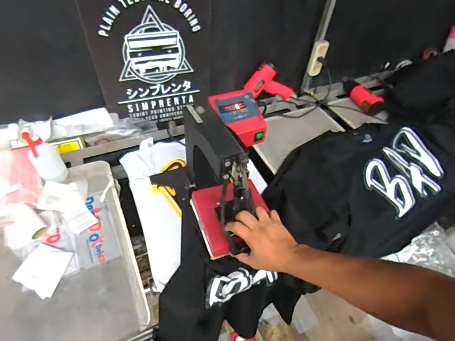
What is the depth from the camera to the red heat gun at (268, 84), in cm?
118.5
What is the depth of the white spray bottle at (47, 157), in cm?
77.1
